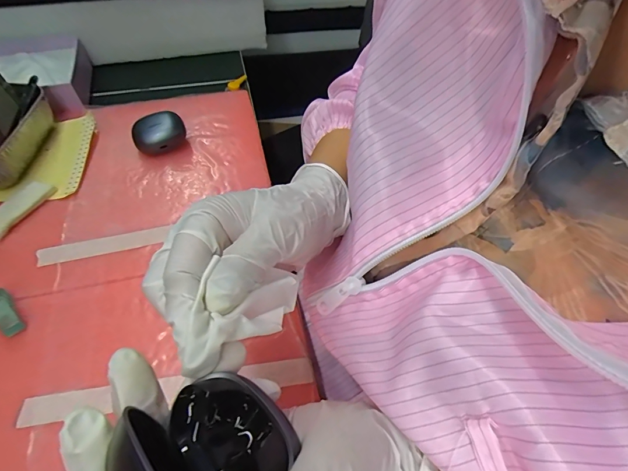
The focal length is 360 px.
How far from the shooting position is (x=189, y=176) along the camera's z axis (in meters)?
0.39

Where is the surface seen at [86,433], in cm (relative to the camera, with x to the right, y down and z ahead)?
(-8.1, 7.0, 12.8)

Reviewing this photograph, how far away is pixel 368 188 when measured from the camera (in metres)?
0.20

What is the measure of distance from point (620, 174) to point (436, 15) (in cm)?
12.0

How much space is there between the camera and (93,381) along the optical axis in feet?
0.89

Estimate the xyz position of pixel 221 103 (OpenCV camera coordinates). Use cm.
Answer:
(-12.2, -17.3, 47.3)

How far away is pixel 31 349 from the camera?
11.13 inches

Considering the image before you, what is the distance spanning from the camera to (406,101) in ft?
0.67

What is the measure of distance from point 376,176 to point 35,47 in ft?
1.70

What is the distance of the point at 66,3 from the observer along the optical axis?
0.43m

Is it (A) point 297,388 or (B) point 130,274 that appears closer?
(A) point 297,388

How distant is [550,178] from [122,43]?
564mm

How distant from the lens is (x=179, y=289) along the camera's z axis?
163mm

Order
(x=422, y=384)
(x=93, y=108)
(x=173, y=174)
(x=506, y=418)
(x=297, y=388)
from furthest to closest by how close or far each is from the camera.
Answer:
(x=93, y=108) → (x=173, y=174) → (x=297, y=388) → (x=422, y=384) → (x=506, y=418)

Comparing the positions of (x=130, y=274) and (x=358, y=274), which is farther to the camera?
(x=130, y=274)

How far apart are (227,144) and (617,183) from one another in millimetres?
376

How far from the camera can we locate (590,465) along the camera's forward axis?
0.11 m

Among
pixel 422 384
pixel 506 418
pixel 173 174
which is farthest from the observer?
pixel 173 174

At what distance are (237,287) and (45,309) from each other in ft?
0.78

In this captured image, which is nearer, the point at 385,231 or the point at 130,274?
the point at 385,231

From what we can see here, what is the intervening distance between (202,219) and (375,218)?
8.9 cm

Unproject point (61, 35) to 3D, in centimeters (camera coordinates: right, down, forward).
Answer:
(-32.2, -25.6, 46.0)

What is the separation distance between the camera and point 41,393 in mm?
265
